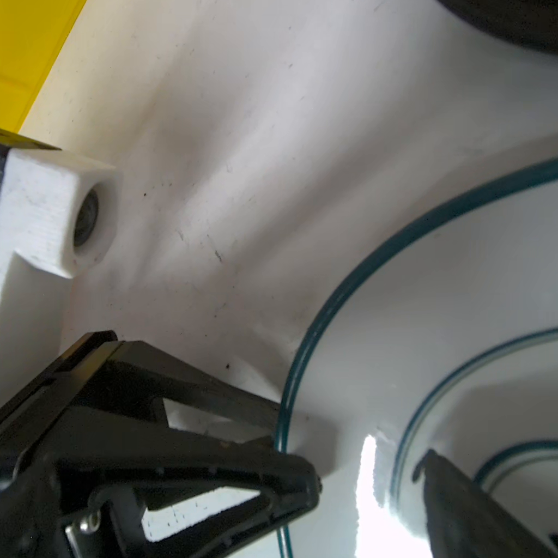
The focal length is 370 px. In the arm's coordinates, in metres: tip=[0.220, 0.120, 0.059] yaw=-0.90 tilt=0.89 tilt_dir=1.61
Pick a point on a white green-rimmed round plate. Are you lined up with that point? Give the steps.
White green-rimmed round plate: pixel (544, 337)
Spot straight below the gripper: (337, 424)
Offset right in the image ≈ 0.056 m
Offset up in the image ≈ 0.035 m
Image right, in the arm's axes = (cos(yaw), sin(yaw)) = (cos(-0.90), sin(-0.90)) = (0.622, -0.783)
Image up, in the arm's axes = (-sin(yaw), cos(yaw)) = (0.783, 0.622)
Move = offset right × image right + offset up × image up = 0.056 × (0.622, -0.783) + 0.035 × (0.783, 0.622) = (0.062, -0.022) m
Goal = tip + move = (0.220, 0.120) + (0.062, -0.022) = (0.282, 0.098) m
Distance to move = √(0.062² + (-0.022)²) = 0.066 m
Lined up (within 0.02 m)? 0.066 ≥ 0.02, so no
